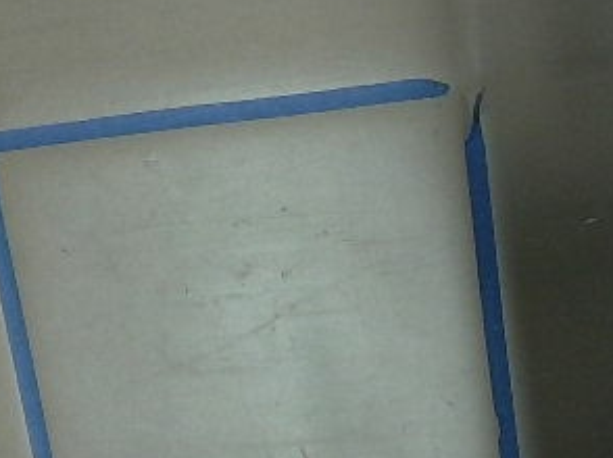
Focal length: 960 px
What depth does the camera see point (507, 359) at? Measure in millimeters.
476 mm.
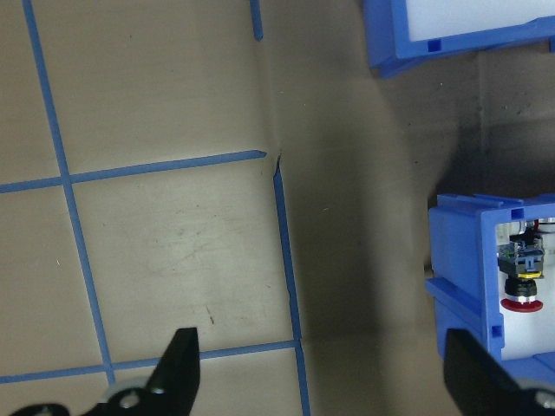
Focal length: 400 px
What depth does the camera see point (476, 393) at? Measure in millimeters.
114 mm.
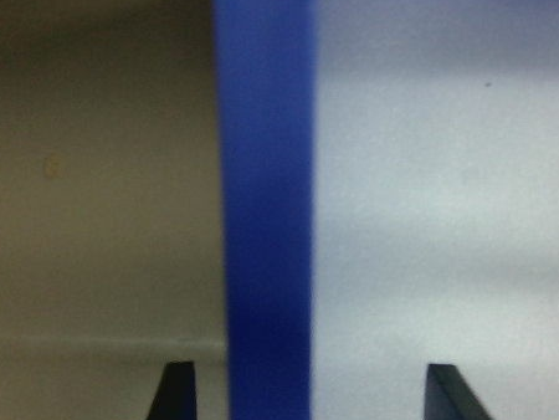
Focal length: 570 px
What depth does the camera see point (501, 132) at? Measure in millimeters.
209 mm.
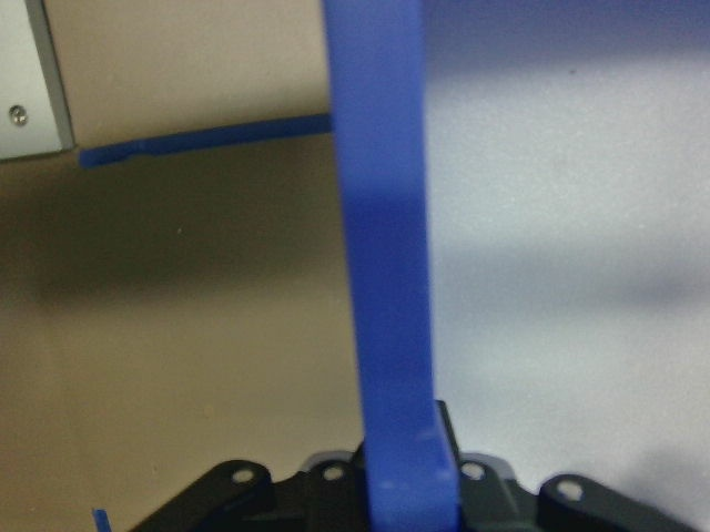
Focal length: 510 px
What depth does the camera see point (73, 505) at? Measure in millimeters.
352 mm.
